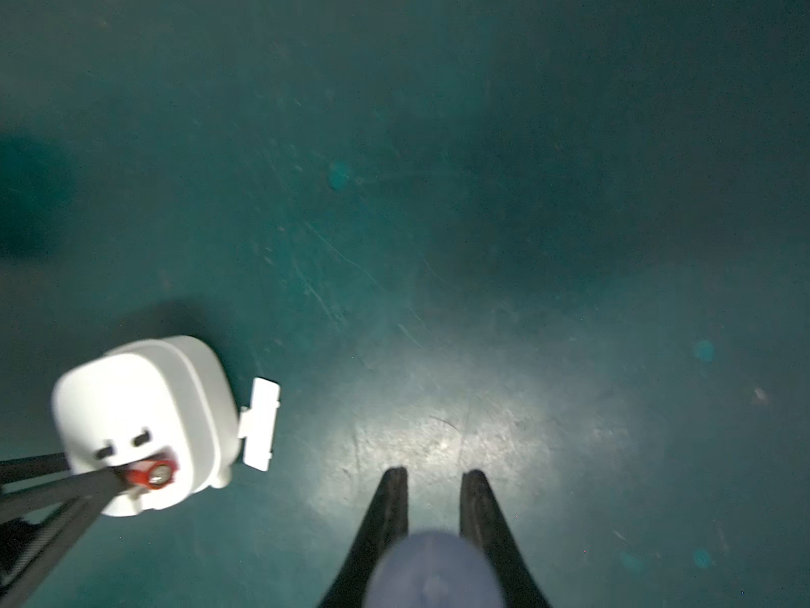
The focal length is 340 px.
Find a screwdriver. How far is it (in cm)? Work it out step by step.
Pixel: (433, 574)
Opposite edges: (373, 569), (492, 569)
Span in the image = 492 - 373 = 119 px
Real span ≈ 2.0 cm
Depth = focal length * real span / span in the image = 340 * 2.0 / 119 = 5.7 cm
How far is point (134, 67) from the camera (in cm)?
22.5
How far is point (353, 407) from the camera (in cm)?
21.4
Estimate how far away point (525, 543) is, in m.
0.199
